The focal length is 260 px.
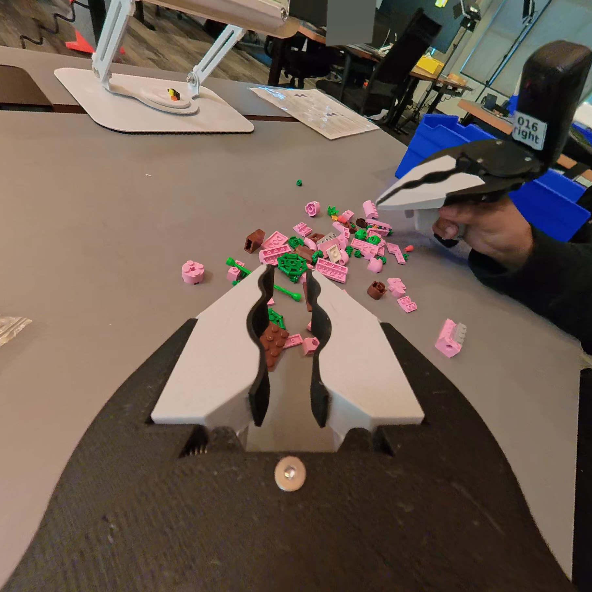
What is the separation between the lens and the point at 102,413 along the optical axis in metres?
0.066

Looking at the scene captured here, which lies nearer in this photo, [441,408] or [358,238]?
[441,408]

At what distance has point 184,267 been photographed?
0.656 ft

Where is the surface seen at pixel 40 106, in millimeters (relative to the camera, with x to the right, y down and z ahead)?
(-282, -210, 288)

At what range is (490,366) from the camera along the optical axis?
0.258 metres

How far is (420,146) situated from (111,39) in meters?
0.447

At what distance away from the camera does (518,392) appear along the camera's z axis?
247 millimetres

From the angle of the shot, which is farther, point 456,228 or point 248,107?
point 248,107

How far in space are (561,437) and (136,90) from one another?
0.627m

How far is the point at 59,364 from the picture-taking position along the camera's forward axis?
145 millimetres

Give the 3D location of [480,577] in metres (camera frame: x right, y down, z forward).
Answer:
(0.027, 0.042, 0.039)

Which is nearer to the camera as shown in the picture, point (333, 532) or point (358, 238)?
point (333, 532)

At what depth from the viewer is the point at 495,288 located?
0.354 meters

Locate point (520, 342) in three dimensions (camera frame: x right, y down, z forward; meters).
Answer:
(0.254, 0.052, 0.298)

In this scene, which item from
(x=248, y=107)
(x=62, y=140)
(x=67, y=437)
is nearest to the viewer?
(x=67, y=437)

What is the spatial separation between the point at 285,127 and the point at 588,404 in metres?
0.568

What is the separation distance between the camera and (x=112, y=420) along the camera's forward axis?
6.3cm

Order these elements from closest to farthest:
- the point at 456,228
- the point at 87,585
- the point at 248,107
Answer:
the point at 87,585, the point at 456,228, the point at 248,107

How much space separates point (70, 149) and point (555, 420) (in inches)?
20.67

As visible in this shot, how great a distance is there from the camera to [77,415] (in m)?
0.134

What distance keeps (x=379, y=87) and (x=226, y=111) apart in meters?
2.100

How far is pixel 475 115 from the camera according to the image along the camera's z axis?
1.385 m

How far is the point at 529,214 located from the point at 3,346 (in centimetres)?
59.1
